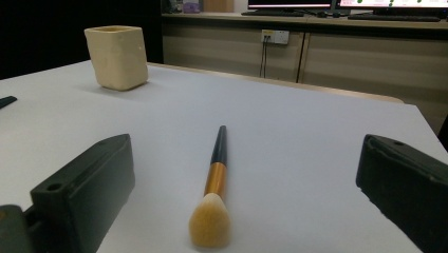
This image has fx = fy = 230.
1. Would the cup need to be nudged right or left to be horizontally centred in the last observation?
right
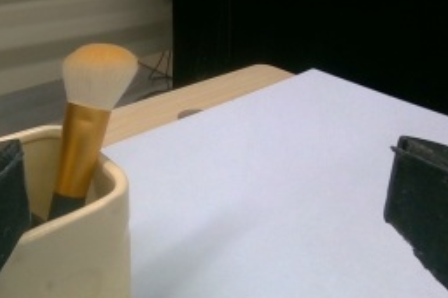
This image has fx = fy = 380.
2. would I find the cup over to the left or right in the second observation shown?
left
